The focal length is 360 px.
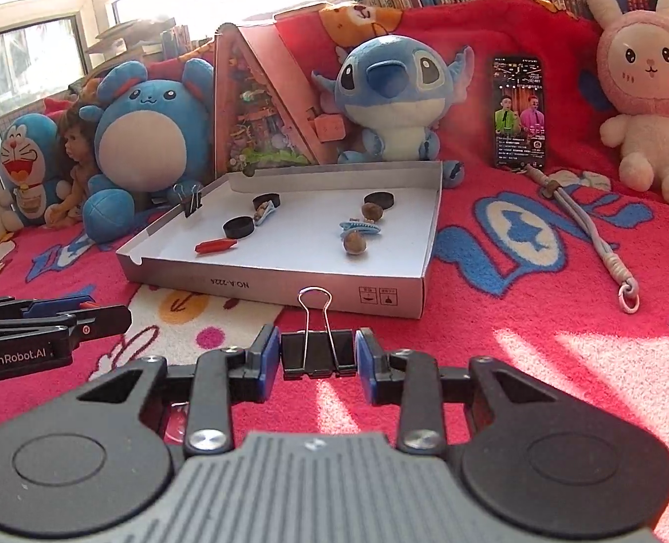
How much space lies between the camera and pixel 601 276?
24.5 centimetres

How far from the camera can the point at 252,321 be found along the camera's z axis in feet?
0.903

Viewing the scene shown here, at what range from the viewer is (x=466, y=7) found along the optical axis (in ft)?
1.321

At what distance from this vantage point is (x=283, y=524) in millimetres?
41

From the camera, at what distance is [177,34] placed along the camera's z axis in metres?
0.496

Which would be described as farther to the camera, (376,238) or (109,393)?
(376,238)

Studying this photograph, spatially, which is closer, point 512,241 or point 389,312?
point 389,312

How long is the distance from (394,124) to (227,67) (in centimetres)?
23.1

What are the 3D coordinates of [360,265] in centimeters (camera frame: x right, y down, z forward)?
(2.2, -0.5, 31.4)

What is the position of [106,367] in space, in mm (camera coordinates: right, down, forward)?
(-180, 81, 247)

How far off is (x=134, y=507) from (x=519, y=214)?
38.2 centimetres

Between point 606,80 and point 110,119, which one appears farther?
point 110,119

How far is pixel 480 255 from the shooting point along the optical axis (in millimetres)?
297

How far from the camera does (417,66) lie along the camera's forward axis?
36.3 centimetres

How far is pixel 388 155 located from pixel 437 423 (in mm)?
401

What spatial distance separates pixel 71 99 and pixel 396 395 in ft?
3.011

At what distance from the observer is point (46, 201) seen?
1.880ft

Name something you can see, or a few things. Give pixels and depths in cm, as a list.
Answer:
- black binder clip [317, 349]: 13.6 cm
